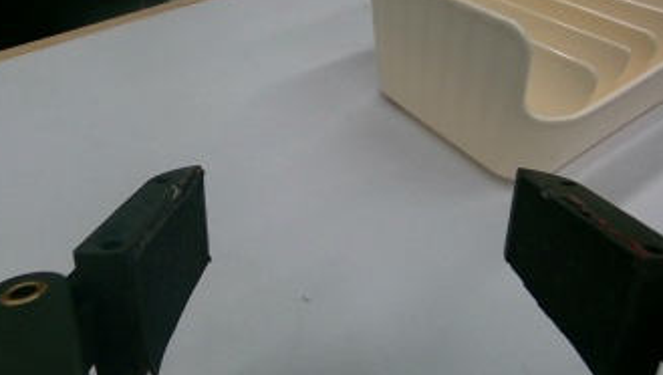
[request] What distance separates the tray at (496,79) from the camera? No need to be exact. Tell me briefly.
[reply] Maybe 8 inches.
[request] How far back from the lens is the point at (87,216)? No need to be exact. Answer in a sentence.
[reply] That's 9 inches.
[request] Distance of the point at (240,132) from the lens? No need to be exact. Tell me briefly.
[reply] 11 inches from the camera.
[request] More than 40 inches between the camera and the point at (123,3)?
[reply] Yes
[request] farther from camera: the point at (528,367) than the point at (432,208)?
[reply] No
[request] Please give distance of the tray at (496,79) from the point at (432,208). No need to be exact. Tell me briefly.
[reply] Close to 3 inches.
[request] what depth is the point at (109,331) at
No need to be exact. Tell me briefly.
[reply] Approximately 3 inches.
